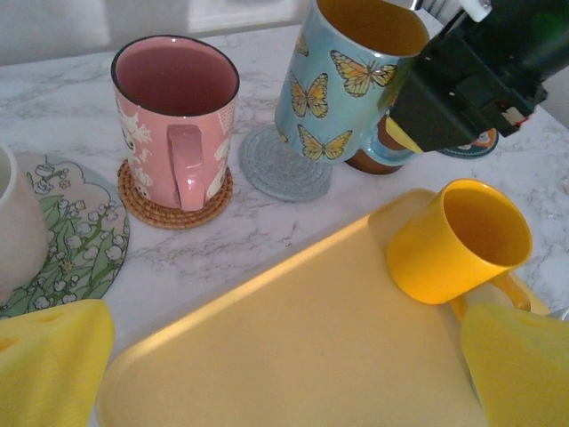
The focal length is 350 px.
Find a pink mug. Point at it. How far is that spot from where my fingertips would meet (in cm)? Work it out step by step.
Where the fingertips would meet: at (286, 320), depth ≈ 9.5 cm
Pink mug: at (176, 84), depth ≈ 28.5 cm
Forward = object depth - fingertip depth = 28.5 - 9.5 = 19.0 cm
Right of the fingertips ≈ -8.9 cm
Down from the fingertips ≈ -13.4 cm
Distance = sqrt(forward^2 + right^2 + down^2) = sqrt(19.0^2 + (-8.9)^2 + (-13.4)^2) = 24.9 cm
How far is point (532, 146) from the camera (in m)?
0.523
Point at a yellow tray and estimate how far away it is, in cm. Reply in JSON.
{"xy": [316, 342], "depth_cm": 28.5}
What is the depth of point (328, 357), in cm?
28.1
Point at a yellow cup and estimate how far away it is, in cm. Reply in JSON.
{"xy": [439, 245], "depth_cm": 26.6}
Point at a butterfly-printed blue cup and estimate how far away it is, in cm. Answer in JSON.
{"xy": [356, 48], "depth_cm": 21.0}
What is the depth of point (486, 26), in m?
0.182
